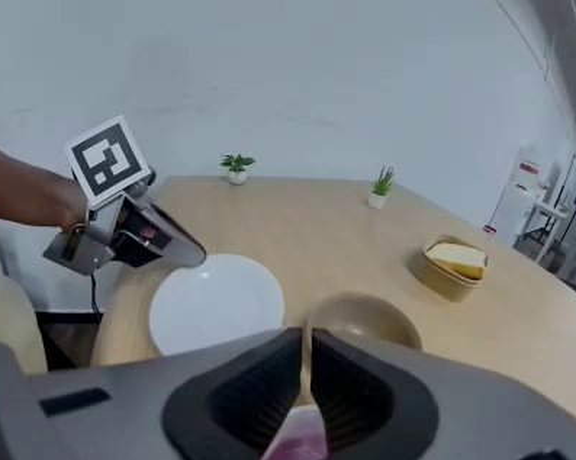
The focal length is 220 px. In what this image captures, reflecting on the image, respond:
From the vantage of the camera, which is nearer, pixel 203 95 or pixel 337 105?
pixel 203 95

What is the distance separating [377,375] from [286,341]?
0.145 feet

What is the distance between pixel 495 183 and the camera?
1.52 meters

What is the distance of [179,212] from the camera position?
47.9 cm

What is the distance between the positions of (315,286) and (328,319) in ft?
0.26

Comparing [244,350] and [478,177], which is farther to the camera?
[478,177]

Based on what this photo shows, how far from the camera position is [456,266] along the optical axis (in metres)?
0.30

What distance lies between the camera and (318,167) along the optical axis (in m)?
0.90

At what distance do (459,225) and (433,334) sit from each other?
0.56 m

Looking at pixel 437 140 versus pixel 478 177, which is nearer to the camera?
pixel 437 140

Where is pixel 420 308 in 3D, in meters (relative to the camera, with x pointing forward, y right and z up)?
(0.292, 0.200, -0.122)

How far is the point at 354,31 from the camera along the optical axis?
652 mm

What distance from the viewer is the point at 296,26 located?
60.3 cm

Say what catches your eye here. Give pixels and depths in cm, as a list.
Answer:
- bowl [353,318]: 24.9 cm

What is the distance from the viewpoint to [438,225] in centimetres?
59.3

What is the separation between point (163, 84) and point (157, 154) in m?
0.23

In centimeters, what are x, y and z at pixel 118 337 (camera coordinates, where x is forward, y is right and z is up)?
(20.4, -19.3, -12.0)

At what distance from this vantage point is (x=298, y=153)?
84.1 cm
